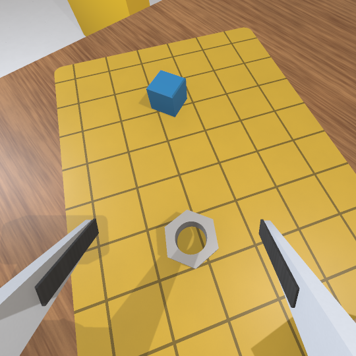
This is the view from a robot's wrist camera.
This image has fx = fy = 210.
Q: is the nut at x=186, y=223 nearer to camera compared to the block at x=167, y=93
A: Yes
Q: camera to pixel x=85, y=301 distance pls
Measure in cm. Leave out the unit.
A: 16.6
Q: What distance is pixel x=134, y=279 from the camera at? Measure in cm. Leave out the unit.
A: 16.9
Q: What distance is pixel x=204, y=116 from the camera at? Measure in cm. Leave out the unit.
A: 23.1
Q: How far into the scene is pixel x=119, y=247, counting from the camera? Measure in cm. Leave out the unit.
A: 18.1
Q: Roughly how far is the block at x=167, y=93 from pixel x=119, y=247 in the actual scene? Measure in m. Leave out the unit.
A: 0.151
